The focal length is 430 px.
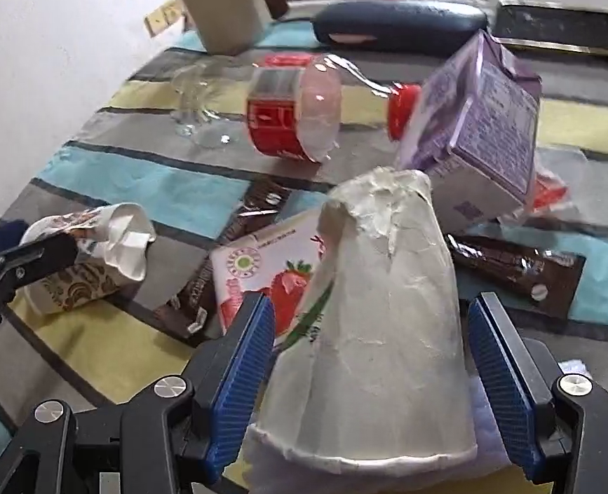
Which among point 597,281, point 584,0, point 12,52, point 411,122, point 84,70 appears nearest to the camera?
point 597,281

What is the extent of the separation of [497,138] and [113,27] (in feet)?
5.019

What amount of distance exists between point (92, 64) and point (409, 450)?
1.516 meters

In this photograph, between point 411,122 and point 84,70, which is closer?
point 411,122

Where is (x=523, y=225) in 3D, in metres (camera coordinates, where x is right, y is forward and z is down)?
(0.099, 0.179, -0.008)

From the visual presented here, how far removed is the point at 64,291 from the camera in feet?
0.738

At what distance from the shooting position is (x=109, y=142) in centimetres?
34.0

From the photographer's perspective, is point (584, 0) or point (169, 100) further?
point (584, 0)

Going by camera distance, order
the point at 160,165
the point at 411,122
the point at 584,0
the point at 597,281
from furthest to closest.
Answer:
the point at 584,0
the point at 160,165
the point at 411,122
the point at 597,281

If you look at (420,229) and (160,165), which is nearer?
(420,229)

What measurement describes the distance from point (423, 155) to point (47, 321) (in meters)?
0.231

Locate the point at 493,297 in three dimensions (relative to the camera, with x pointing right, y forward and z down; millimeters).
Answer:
(50, 107, 14)

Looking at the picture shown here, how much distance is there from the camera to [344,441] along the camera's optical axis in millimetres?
91

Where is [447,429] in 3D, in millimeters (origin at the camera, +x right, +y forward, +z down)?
(33, 94, 45)

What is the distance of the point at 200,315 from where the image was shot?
0.636ft

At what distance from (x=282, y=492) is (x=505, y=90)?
0.520ft

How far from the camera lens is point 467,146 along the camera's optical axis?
0.434ft

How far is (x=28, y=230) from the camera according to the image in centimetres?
23.6

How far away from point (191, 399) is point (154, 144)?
0.884ft

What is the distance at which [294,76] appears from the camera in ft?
0.681

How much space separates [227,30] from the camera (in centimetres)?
36.4

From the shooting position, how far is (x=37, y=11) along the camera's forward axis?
0.999 m

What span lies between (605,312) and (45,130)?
4.716ft
